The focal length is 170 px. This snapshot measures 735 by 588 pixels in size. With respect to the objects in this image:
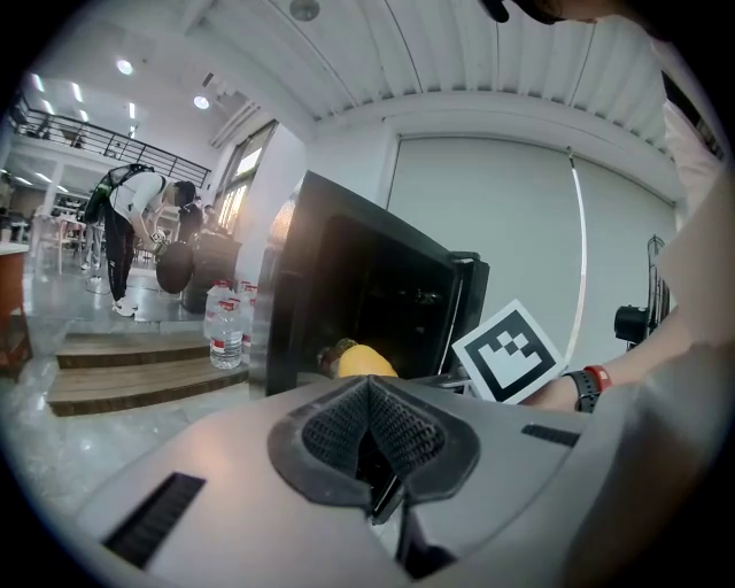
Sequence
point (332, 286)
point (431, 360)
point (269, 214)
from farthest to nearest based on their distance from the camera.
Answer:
point (269, 214) → point (332, 286) → point (431, 360)

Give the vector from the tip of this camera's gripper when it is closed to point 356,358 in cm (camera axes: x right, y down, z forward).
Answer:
(-2.3, 3.7, 10.7)

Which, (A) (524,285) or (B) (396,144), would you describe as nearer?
(A) (524,285)

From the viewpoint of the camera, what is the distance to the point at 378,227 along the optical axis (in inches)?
9.40

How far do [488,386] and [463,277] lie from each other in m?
0.326

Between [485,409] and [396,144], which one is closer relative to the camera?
[485,409]

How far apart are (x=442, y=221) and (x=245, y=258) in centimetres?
266.0

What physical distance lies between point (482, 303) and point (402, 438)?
1.383 feet

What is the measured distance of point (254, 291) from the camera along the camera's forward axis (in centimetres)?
152.8

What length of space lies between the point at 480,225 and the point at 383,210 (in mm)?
1466

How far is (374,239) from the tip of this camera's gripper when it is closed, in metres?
0.204

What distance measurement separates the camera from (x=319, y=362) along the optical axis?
0.508 meters

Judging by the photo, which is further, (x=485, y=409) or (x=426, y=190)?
(x=426, y=190)

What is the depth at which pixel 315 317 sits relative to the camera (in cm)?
53.2

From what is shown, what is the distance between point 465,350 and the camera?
0.125m

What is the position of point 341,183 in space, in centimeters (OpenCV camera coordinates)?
(-27.2, -111.0, 163.5)

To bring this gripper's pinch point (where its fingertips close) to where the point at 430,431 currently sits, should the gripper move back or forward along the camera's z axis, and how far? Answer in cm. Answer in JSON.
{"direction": "back", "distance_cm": 5.1}

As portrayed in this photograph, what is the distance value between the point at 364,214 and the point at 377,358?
19.3 centimetres

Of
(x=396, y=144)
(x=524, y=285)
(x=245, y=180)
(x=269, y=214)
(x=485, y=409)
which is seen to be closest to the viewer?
(x=485, y=409)

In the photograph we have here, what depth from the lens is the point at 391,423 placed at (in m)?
0.081

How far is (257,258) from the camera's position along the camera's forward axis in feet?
6.986

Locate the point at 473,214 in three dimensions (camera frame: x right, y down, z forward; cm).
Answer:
(92.0, -65.9, 131.0)

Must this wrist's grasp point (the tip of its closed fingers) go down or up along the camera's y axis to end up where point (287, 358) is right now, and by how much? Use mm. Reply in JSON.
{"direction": "down", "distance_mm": 27}

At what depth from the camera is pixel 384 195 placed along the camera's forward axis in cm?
156.2

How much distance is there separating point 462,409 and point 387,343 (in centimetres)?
45.8

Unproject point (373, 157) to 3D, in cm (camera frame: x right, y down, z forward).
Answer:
(5.9, -132.7, 150.5)

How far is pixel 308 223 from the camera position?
180 millimetres
